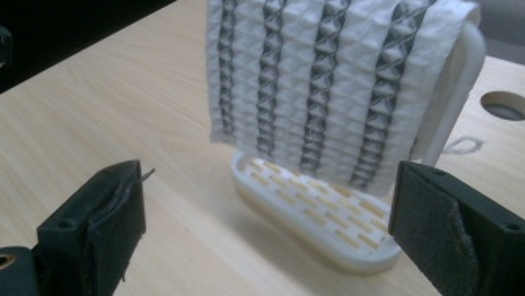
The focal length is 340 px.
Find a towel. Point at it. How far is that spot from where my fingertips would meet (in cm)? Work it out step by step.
Where the fingertips would meet: pixel (261, 182), depth ≈ 11.2 cm
Towel: pixel (329, 46), depth ≈ 16.8 cm
Forward = object depth − fingertip depth = 16.8 − 11.2 = 5.6 cm
Right of the fingertips ≈ 3.8 cm
Down from the fingertips ≈ -6.3 cm
Distance = √(forward² + right² + down²) = √(5.6² + 3.8² + (-6.3)²) = 9.2 cm
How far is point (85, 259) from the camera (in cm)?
6.5
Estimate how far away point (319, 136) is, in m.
0.209
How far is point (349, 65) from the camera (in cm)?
16.7
